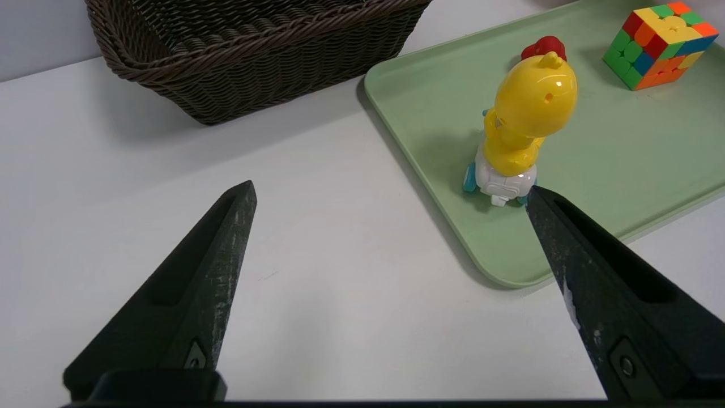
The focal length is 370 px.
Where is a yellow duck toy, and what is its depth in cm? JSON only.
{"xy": [529, 114], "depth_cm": 23.4}
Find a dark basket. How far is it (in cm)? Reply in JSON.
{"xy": [230, 55], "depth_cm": 27.3}
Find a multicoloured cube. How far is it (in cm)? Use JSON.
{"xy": [665, 37], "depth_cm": 33.4}
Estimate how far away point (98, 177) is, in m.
0.335
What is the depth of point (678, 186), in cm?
31.8
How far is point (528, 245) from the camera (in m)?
0.293
